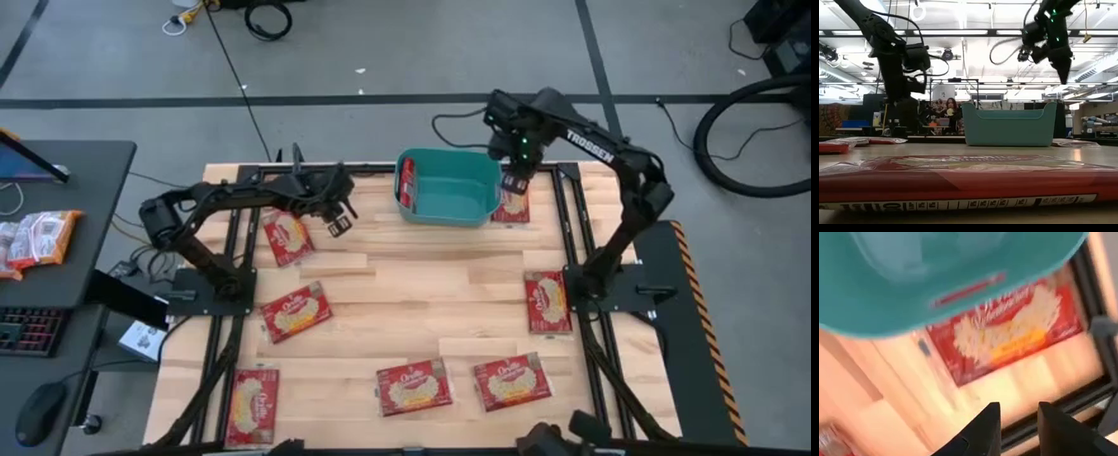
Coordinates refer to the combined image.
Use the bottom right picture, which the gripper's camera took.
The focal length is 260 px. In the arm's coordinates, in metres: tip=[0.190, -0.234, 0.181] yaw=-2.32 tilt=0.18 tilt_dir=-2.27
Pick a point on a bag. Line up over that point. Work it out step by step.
Bag: pixel (1003, 329)
Where the gripper would land: (975, 324)
Error right in the image ≈ 0.032 m
Error up in the image ≈ -0.008 m
Image right, in the arm's axes = (cos(yaw), sin(yaw)) = (cos(-2.32), sin(-2.32)) = (-0.681, -0.732)
Image up, in the arm's axes = (-sin(yaw), cos(yaw)) = (0.732, -0.681)
Move = error right × image right + error up × image up = 0.032 × (-0.681, -0.732) + (-0.008) × (0.732, -0.681) = (-0.028, -0.018) m
New position = tip + move = (0.190, -0.234) + (-0.028, -0.018) = (0.162, -0.252) m
Distance to move = √((-0.028)² + (-0.018)²) = 0.033 m
Lined up already (within 0.02 m)? 0.033 ≥ 0.02, so no
